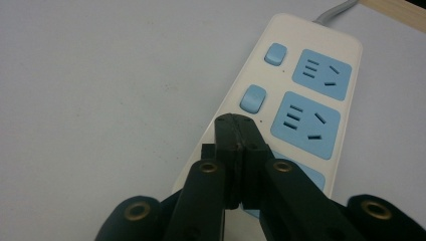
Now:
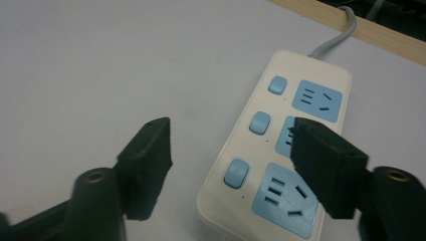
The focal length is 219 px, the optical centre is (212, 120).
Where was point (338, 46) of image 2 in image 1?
[344, 15]
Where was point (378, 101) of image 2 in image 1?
[387, 79]
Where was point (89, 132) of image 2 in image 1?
[48, 107]
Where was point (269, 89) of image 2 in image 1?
[266, 59]
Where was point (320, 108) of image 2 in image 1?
[325, 84]
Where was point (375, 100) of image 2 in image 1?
[384, 77]
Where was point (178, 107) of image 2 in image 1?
[157, 80]
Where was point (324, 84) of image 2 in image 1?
[330, 55]
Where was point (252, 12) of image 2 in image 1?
out of view
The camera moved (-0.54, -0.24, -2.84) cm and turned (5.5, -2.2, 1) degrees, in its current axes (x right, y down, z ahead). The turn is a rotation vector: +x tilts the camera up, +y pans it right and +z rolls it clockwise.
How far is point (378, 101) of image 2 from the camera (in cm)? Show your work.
Match in image 1: (387, 79)
Lens distortion: small
Corrected for the turn = (387, 79) rotated by (-5.5, 2.2, -1) degrees = (398, 96)
Shift in x = 398 - 378 = 20 px
Pixels from centre = 398 - 212 = 186 px
Depth = (focal length * move right - pixels from centre * move ahead) / shift = (219 * (-0.54) - 186 * (-2.84)) / 20 = (-118.26 - (-528.24)) / 20 = 409.98 / 20 = 20.5 cm
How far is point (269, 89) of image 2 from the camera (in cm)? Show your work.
Match in image 1: (266, 59)
Lens distortion: small
Corrected for the turn = (266, 59) rotated by (-5.5, 2.2, -1) degrees = (273, 80)
Shift in y = 80 - 89 = -9 px, too small to triangulate
Depth by eye: about 17.4 cm
